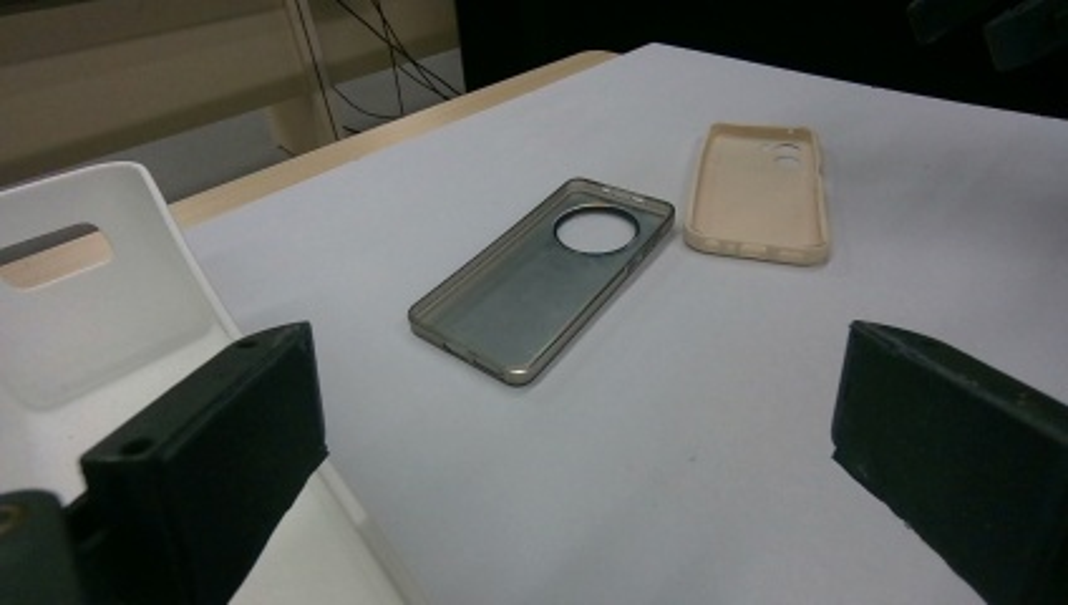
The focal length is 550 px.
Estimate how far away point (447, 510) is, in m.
0.21
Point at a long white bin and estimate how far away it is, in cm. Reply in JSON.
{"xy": [86, 291], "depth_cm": 25.3}
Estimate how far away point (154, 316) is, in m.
0.27
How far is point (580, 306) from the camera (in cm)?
29.8
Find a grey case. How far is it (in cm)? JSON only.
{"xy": [542, 276], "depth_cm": 32.0}
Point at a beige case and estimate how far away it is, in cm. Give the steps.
Position in the image: (759, 192)
Edges: (693, 184), (823, 200)
Size in pixels = √((823 − 693)² + (200 − 184)²) = 131 px
Physical size ≈ 8.6 cm
Distance = focal length × physical size ÷ size in pixels = 550 × 8.6 ÷ 131 = 36.1 cm
